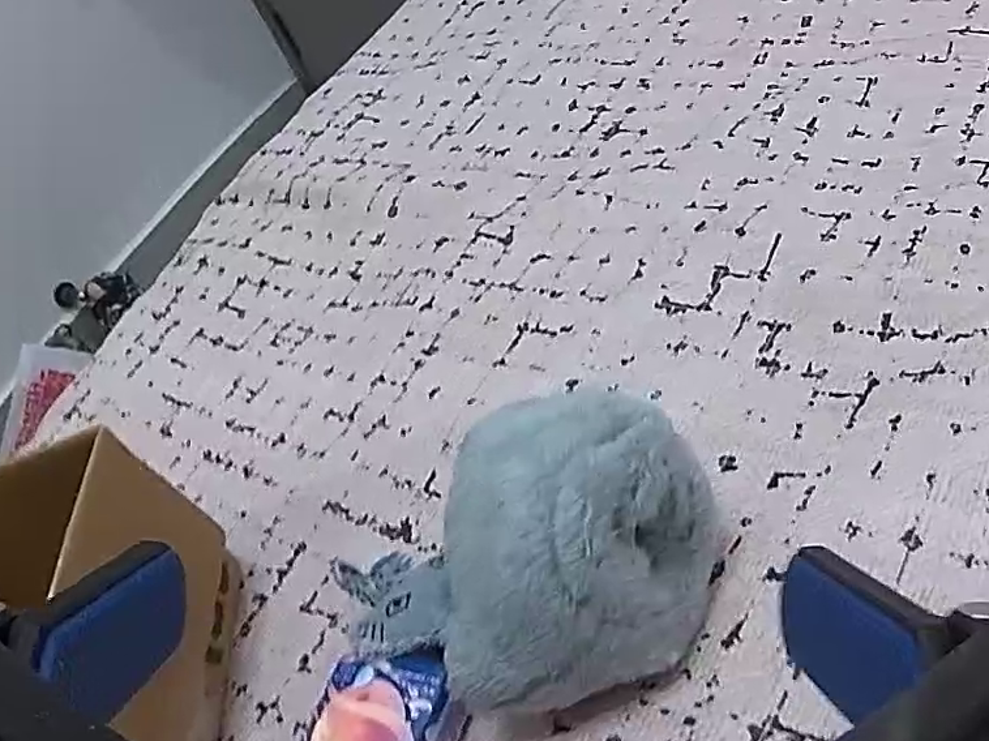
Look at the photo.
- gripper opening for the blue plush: 87 mm.
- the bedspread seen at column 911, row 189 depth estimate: 379 mm.
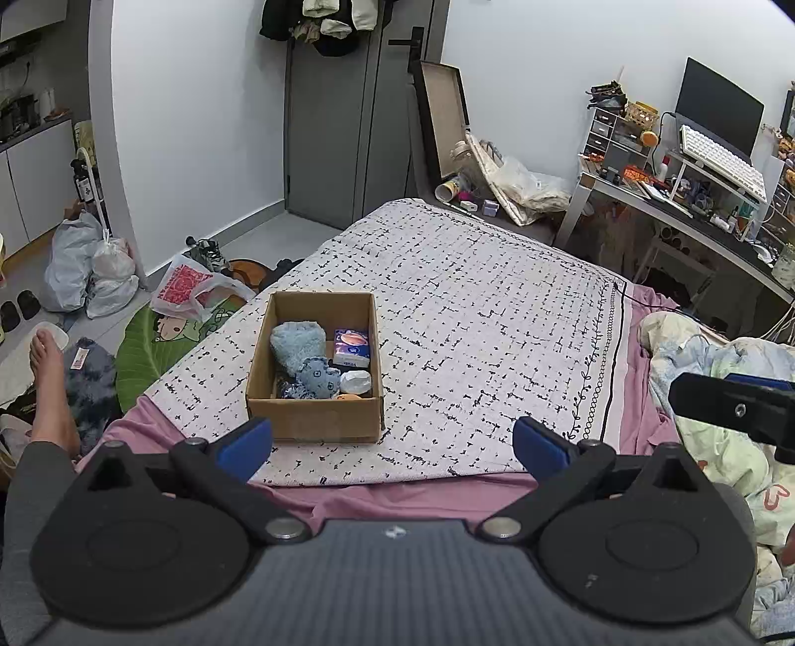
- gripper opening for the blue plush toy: 58 mm.
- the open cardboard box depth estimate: 414 mm.
